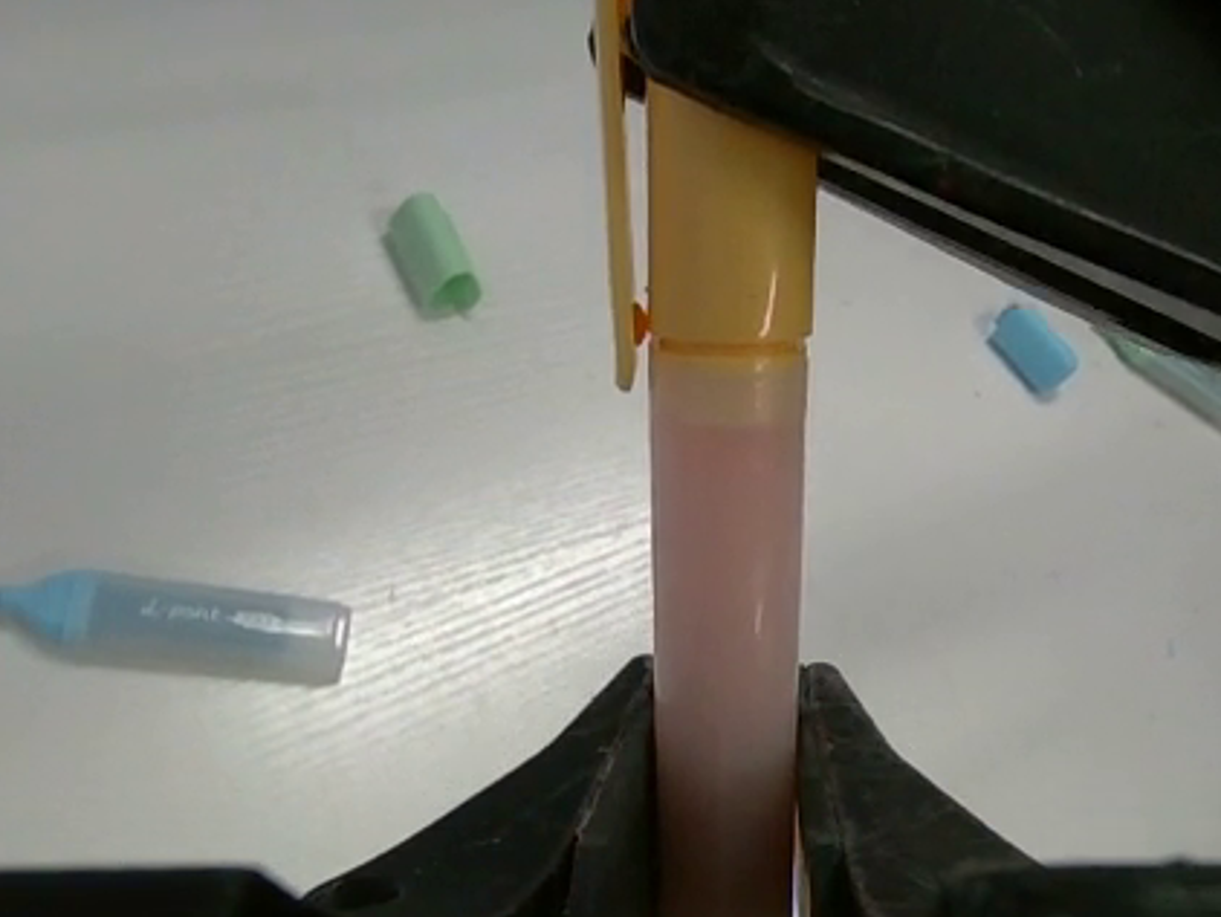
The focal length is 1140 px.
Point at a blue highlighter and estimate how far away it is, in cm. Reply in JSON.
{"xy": [163, 623], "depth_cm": 33.0}
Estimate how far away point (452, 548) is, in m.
0.389
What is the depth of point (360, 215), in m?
0.426
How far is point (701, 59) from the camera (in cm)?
8.0
